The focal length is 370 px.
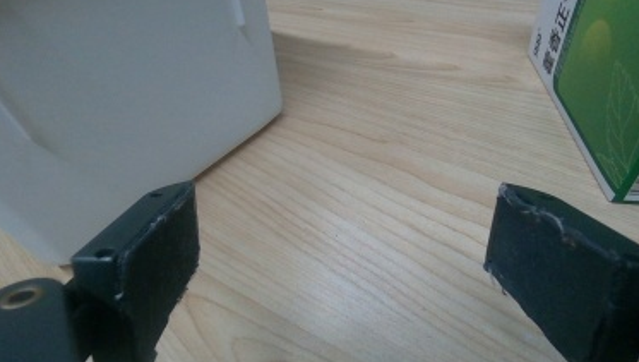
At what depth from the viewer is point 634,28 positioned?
148mm

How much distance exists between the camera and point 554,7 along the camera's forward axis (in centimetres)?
21.9

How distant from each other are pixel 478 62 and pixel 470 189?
0.416 feet

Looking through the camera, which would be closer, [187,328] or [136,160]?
[187,328]

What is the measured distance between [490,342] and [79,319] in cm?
12.3

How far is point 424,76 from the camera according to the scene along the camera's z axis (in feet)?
0.847

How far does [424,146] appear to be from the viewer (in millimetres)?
205

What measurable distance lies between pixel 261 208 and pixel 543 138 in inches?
5.99

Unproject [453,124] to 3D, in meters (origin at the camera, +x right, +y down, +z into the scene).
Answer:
(0.076, -0.032, 0.216)

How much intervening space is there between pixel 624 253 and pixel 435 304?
0.276 ft

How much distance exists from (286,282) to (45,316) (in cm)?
10.5

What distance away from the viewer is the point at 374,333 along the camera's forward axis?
0.438 ft

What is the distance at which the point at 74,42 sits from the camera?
127 millimetres

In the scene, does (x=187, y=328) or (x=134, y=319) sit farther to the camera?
(x=187, y=328)

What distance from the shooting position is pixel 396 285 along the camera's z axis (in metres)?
0.146

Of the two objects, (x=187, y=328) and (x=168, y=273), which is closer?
(x=168, y=273)

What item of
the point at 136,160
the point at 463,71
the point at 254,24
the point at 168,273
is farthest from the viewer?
the point at 463,71

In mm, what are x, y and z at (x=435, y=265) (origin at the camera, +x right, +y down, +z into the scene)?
(47, 34, 151)

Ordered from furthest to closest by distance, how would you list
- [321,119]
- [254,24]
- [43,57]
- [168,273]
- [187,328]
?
[321,119] → [254,24] → [187,328] → [43,57] → [168,273]

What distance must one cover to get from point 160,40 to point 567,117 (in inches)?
8.07

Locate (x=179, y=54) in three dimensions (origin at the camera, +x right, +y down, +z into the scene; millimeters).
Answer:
(-62, -56, 162)

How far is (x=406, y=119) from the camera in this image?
22.5cm

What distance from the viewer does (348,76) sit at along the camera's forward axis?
0.270 metres
